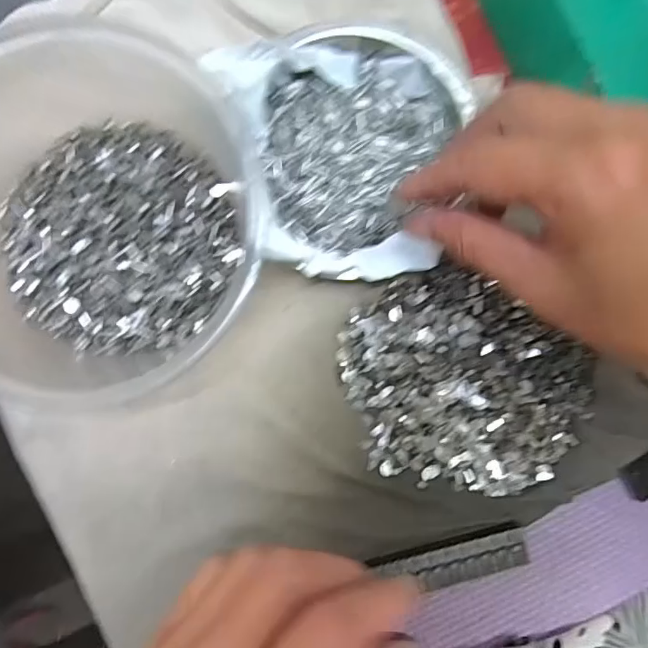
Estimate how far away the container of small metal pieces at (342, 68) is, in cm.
24.6
